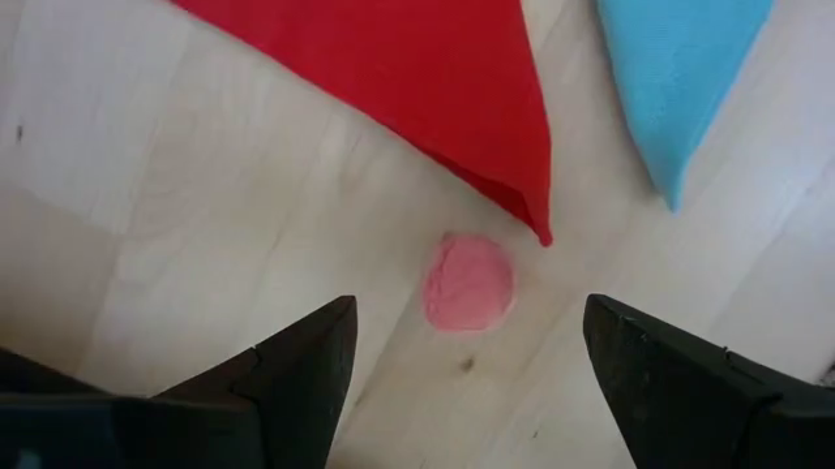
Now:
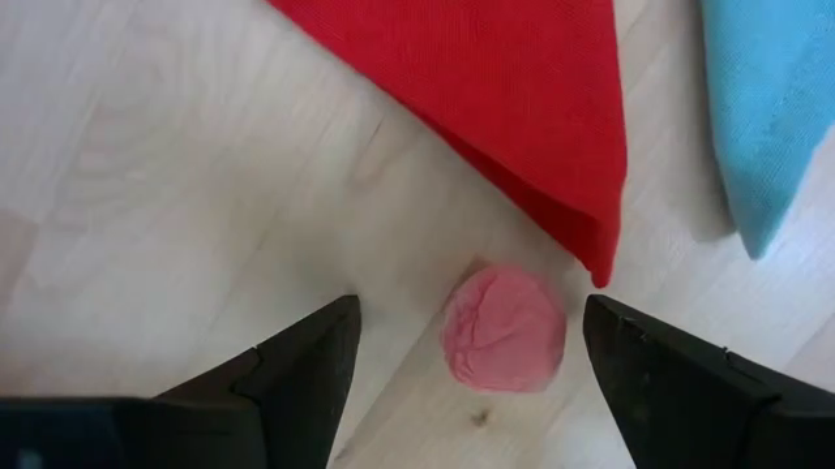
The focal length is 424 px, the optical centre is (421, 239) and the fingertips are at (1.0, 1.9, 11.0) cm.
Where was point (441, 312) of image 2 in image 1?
[422, 277]
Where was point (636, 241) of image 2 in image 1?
[573, 208]
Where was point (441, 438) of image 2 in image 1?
[437, 382]
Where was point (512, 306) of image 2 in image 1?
[471, 265]
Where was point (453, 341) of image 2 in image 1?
[427, 295]
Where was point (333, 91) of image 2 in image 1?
[322, 116]
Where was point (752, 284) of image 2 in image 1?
[675, 232]
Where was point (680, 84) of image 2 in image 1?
[593, 75]
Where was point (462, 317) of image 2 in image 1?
[432, 276]
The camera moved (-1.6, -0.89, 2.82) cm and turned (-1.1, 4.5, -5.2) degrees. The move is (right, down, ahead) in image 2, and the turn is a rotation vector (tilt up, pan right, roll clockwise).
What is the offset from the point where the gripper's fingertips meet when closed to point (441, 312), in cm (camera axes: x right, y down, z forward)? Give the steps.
Same point in image 1: (422, 277)
Lens distortion: small
Corrected for the turn = (422, 277) rotated by (1.1, -4.5, 5.2) degrees = (386, 267)
Parallax in x = 386 - 441 = -55 px
Pixels from centre = 386 - 421 = -35 px
Depth = (focal length × move right - pixels from centre × move ahead) / parallax = (424 × (-1.6) - (-35) × 2.82) / (-55) = (-678.4 - (-98.7)) / (-55) = -579.7 / (-55) = 10.5 cm
Right of the camera = (x - centre x) × depth / focal length = (441 - 421) × 10.5 / 424 = 0.5 cm
Down from the camera = (y - centre y) × depth / focal length = (312 - 239) × 10.5 / 424 = 1.8 cm
Offset = (right, down, depth) - fingertips = (0.5, 1.8, 10.5) - (1.0, 1.9, 11.0) = (-0.5, -0.1, -0.5) cm
If I closed now, would that point be between the fingertips? yes
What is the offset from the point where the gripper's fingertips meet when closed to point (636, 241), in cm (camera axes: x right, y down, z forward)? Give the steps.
Same point in image 1: (573, 208)
Lens distortion: small
Corrected for the turn = (573, 208) rotated by (1.1, -4.5, 5.2) degrees = (539, 213)
Parallax in x = 539 - 636 = -97 px
Pixels from centre = 539 - 421 = 118 px
Depth = (focal length × move right - pixels from centre × move ahead) / parallax = (424 × (-1.6) - 118 × 2.82) / (-97) = (-678.4 - 332.76) / (-97) = -1011.16 / (-97) = 10.4 cm
Right of the camera = (x - centre x) × depth / focal length = (636 - 421) × 10.4 / 424 = 5.3 cm
Down from the camera = (y - centre y) × depth / focal length = (241 - 239) × 10.4 / 424 = 0.0 cm
Offset = (right, down, depth) - fingertips = (5.3, 0.0, 10.4) - (1.0, 1.9, 11.0) = (4.3, -1.9, -0.6) cm
If I closed now, would that point be between the fingertips? no
